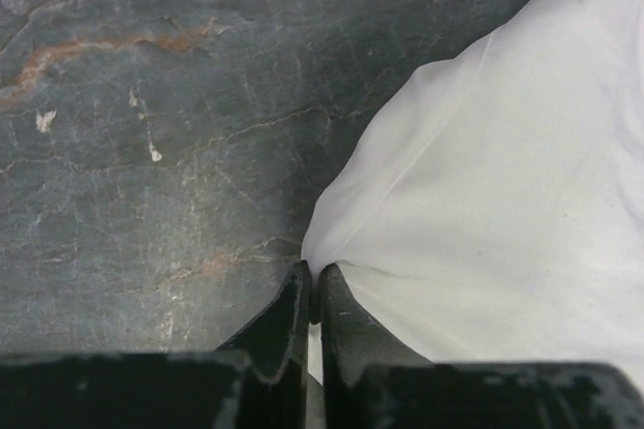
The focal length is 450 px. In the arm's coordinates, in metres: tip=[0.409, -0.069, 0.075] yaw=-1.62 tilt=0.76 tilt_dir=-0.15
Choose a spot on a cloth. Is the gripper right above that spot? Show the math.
Cloth: at (532, 224)
Spot straight below the gripper: (304, 240)
Offset right in the image ≈ 0.111 m
Offset up in the image ≈ 0.006 m
Image right, in the arm's axes = (cos(yaw), sin(yaw)) = (cos(-1.62), sin(-1.62)) = (-0.049, -0.999)
Image up, in the arm's axes = (-sin(yaw), cos(yaw)) = (0.999, -0.049)
Move = offset right × image right + offset up × image up = 0.111 × (-0.049, -0.999) + 0.006 × (0.999, -0.049) = (0.001, -0.111) m
New position = tip + move = (0.409, -0.069) + (0.001, -0.111) = (0.410, -0.180) m
Distance to move = √(0.001² + (-0.111)²) = 0.111 m
Lined up (within 0.02 m)? 0.111 ≥ 0.02, so no
